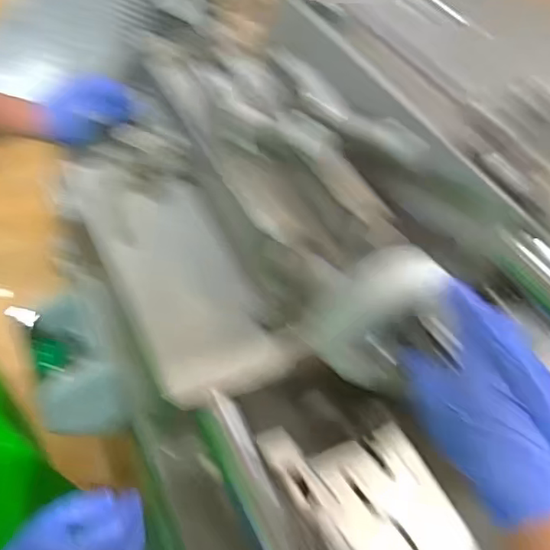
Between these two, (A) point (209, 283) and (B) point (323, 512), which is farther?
(A) point (209, 283)

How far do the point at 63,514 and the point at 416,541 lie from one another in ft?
1.140

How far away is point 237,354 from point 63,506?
22.0 cm

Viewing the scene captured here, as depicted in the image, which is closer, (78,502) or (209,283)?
(78,502)

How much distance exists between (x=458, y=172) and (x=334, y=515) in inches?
14.41

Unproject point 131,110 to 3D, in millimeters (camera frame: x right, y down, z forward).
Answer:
(-204, -232, 808)

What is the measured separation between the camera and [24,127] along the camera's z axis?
0.729m

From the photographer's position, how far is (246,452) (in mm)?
533

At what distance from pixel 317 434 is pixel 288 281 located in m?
0.194

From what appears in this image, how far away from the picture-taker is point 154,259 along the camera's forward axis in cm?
67.1

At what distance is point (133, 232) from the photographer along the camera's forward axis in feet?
2.233

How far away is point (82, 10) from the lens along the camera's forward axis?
1.703m

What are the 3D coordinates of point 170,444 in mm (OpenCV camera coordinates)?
(-114, 181, 614)

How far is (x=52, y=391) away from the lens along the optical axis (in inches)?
29.09

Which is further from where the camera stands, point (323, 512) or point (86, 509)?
point (323, 512)

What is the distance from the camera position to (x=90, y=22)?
1.721 metres

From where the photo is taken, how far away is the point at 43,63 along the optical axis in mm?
1683

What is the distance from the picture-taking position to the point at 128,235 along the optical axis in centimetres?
67.8

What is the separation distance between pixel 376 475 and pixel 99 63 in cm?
154.4

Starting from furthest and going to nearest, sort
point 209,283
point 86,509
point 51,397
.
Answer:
point 51,397
point 209,283
point 86,509

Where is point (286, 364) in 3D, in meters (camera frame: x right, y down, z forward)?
(0.008, 0.090, 0.593)

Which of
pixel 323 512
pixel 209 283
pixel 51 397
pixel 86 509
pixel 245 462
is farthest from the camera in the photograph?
pixel 51 397

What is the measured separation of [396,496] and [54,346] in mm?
454
